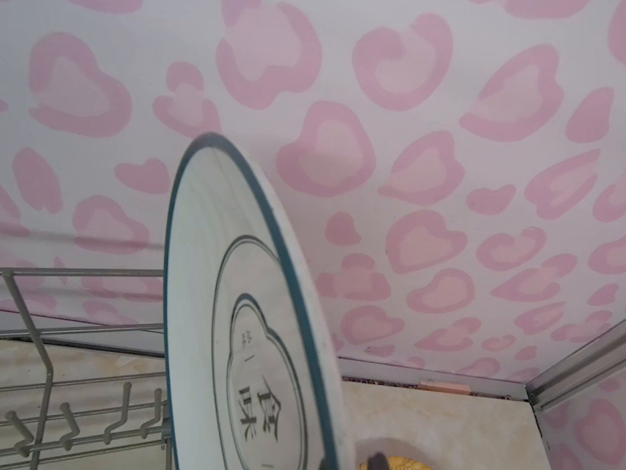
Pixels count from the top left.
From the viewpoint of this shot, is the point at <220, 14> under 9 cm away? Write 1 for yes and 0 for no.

0

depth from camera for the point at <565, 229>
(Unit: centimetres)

Depth: 31.7 cm.

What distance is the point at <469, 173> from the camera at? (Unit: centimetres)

The camera is 28.4 cm from the point at <469, 173>.

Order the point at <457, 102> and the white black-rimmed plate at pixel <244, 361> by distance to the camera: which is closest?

The closer one is the white black-rimmed plate at pixel <244, 361>.

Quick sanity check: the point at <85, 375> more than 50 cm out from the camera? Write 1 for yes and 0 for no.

0

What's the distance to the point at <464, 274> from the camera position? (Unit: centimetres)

Depth: 36.1 cm.

